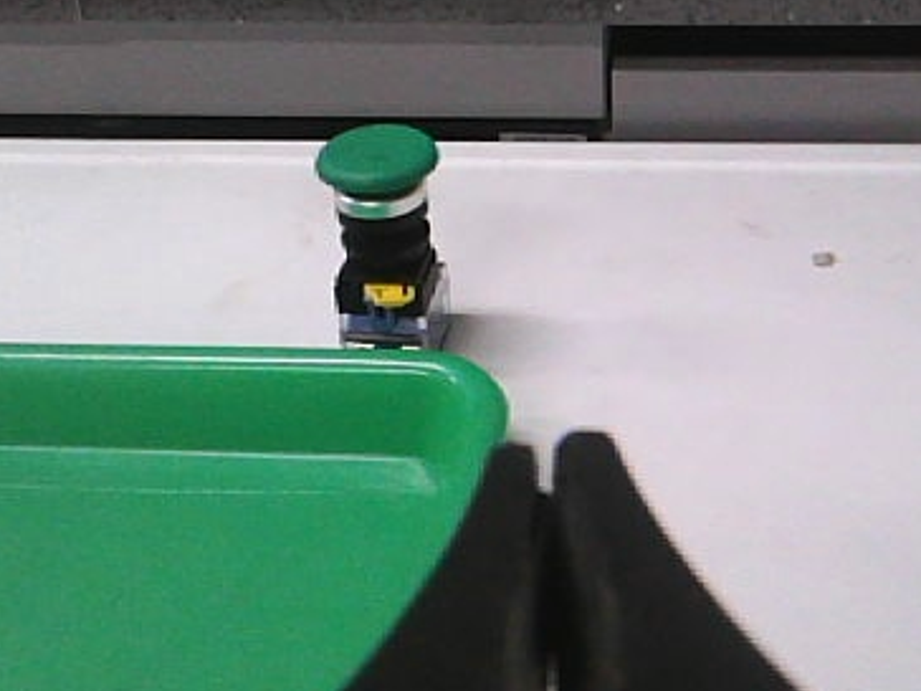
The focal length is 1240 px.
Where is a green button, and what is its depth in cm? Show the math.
Pixel: (375, 160)
Edges: (317, 160), (436, 160)
Size in pixels = 436 − 317 = 119 px
Physical size ≈ 3.6 cm
Distance = focal length × physical size / size in pixels = 1240 × 3.6 / 119 = 37.5 cm
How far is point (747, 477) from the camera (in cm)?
36.6
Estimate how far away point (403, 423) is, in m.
0.375
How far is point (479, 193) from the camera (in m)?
0.517
